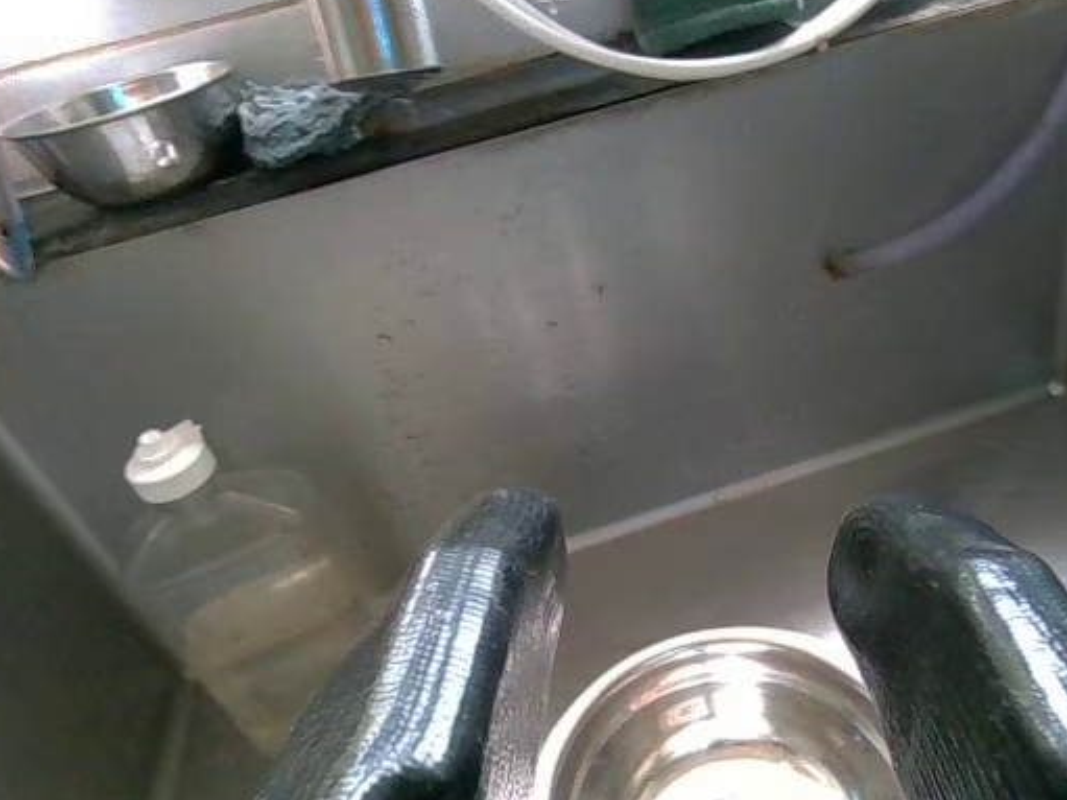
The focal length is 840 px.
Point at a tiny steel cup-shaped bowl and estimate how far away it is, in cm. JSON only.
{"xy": [120, 138], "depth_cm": 29.4}
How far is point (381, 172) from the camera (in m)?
0.313
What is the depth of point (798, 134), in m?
0.350
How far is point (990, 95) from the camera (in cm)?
36.6
